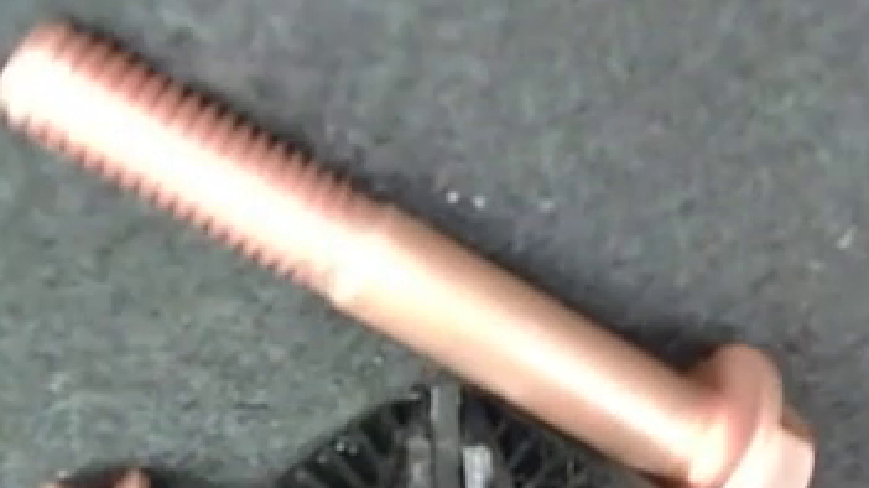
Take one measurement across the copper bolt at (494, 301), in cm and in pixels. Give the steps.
Real size ≈ 9.5 cm
Edge pixels: (34, 33), (808, 484)
Apparent size = sqrt((808 - 34)^2 + (484 - 33)^2) = 896 px
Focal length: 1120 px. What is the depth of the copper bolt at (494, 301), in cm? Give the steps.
Distance = focal length * real size / apparent size = 1120 * 9.5 / 896 = 11.9 cm
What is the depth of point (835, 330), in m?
0.136
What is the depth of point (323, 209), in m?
0.117
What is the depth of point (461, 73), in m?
0.116
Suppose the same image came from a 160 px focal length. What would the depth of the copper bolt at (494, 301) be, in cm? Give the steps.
Distance = focal length * real size / apparent size = 160 * 9.5 / 896 = 1.7 cm
